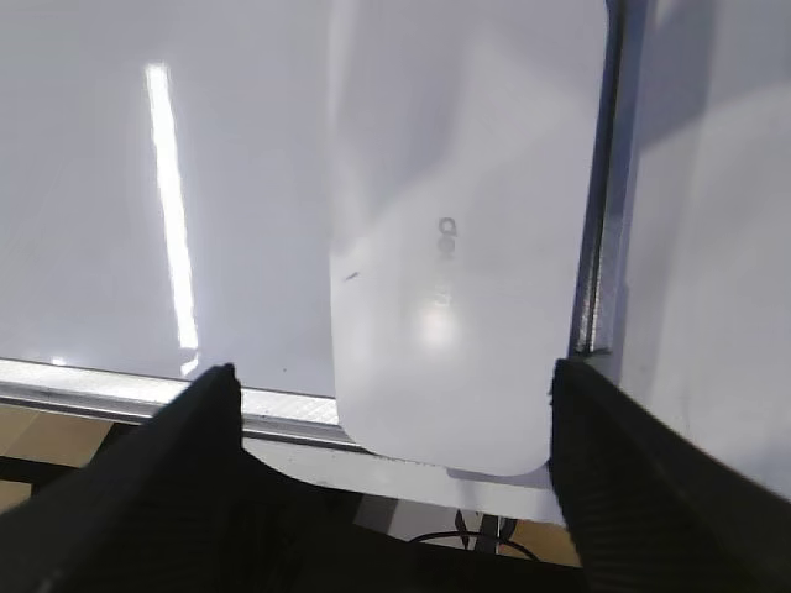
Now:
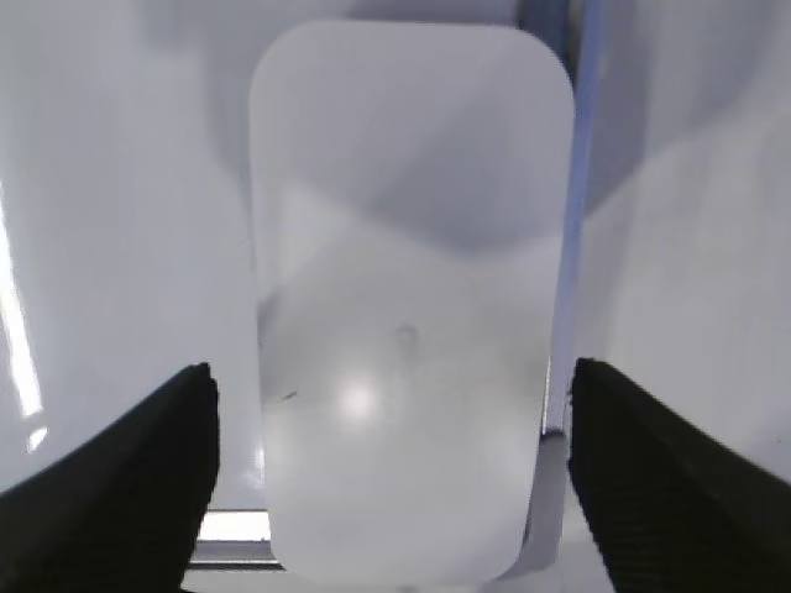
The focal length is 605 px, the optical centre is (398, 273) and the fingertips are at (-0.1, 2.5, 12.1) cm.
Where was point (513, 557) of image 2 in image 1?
[544, 457]
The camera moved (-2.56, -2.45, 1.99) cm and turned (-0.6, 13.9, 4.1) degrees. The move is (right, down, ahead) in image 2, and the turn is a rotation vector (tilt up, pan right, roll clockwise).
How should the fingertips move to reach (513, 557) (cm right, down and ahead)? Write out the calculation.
Same point in image 1: (544, 457)
Lens distortion: small
Without the rotation = (544, 457) rotated by (0.6, -13.9, -4.1) degrees = (406, 439)
Shift in y = 439 - 557 = -118 px
Pixels from centre = 439 - 273 = 166 px
Depth = (focal length · move down - pixels from centre · move ahead) / shift = (605 · (-2.45) - 166 · 1.99) / (-118) = (-1482.25 - 330.34) / (-118) = -1812.59 / (-118) = 15.4 cm
Right of the camera = (x - centre x) · depth / focal length = (513 - 398) · 15.4 / 605 = 2.9 cm
Down from the camera = (y - centre y) · depth / focal length = (557 - 273) · 15.4 / 605 = 7.2 cm
Offset = (right, down, depth) - fingertips = (2.9, 7.2, 15.4) - (-0.1, 2.5, 12.1) = (3.0, 4.7, 3.3) cm
Would closing now pinch that exact spot? no
